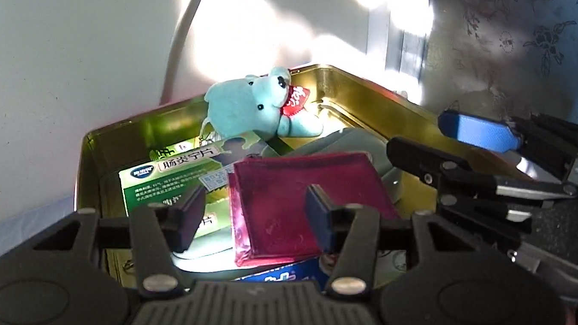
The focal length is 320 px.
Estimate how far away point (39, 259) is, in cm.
6.1
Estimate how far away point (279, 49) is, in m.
0.431
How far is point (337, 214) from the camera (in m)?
0.108
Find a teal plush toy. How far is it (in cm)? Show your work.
Location: (267, 105)
Edge pixels: (208, 107), (306, 101)
Apparent span = √((306 - 208)² + (107 - 101)²) = 98 px
Physical span ≈ 10.2 cm
Distance from the camera = focal length × physical span / apparent span = 320 × 10.2 / 98 = 33.3 cm
